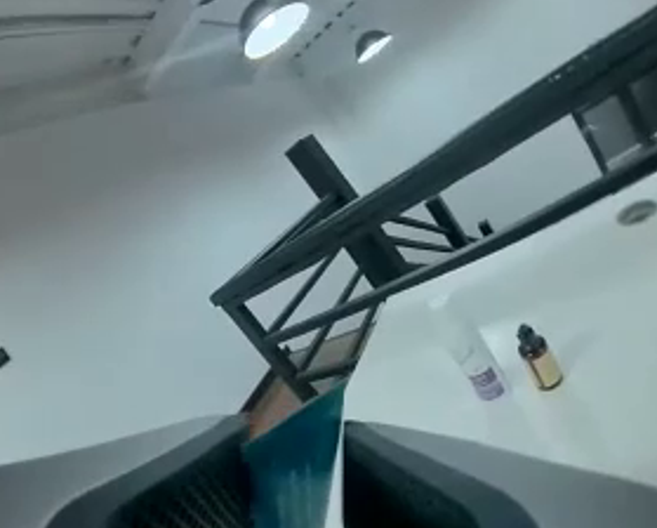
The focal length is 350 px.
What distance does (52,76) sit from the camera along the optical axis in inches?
83.46

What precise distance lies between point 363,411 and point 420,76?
555.4 centimetres

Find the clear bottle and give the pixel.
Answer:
(479,359)

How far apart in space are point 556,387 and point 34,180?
2757 mm

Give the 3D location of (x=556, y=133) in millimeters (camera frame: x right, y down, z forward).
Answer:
(3402, -1873, 4602)

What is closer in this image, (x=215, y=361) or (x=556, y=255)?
(x=556, y=255)

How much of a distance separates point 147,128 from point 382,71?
12.739 ft

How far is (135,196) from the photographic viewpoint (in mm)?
2441

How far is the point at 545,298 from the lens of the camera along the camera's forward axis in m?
0.465

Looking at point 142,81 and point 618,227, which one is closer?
point 618,227

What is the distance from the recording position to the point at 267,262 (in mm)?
985

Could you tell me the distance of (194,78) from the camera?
11.109 feet

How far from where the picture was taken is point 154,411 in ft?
6.608

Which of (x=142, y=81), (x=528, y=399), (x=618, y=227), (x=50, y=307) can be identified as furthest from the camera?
(x=142, y=81)

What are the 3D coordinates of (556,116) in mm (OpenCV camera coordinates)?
(418, -259, 558)

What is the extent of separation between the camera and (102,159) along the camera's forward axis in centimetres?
231.7

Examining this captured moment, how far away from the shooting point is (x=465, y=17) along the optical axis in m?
4.318

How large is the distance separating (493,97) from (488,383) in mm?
5536
